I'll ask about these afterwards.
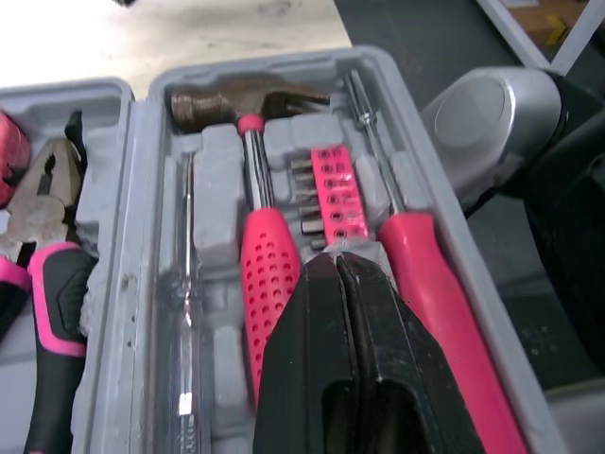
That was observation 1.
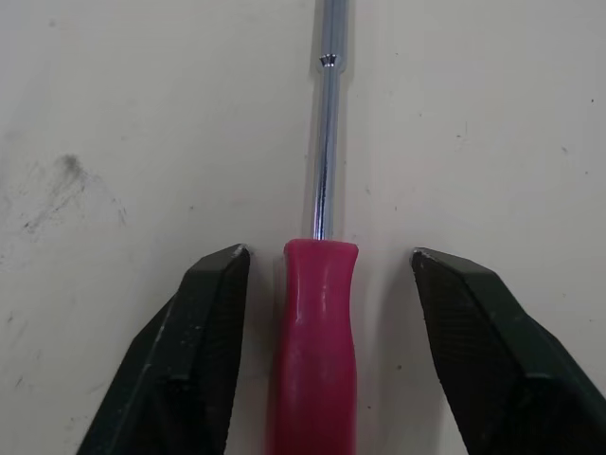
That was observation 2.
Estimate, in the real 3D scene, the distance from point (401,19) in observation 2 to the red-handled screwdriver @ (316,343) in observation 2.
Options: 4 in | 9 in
4 in
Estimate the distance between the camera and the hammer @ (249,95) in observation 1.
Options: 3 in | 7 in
7 in
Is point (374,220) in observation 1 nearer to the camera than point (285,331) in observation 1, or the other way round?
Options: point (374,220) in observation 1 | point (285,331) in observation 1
point (285,331) in observation 1
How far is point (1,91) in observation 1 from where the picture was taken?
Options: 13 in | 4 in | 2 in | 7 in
7 in
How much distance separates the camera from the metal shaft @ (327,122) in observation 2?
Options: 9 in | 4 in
4 in
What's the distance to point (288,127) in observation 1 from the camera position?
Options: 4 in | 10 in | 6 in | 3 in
6 in
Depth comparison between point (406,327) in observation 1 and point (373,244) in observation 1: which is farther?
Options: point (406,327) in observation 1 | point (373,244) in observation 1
point (373,244) in observation 1
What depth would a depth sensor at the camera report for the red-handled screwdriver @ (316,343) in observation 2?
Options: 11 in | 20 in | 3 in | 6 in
3 in
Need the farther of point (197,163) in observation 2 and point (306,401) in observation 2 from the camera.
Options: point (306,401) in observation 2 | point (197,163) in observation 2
point (197,163) in observation 2
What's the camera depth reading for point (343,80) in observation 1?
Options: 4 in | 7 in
7 in
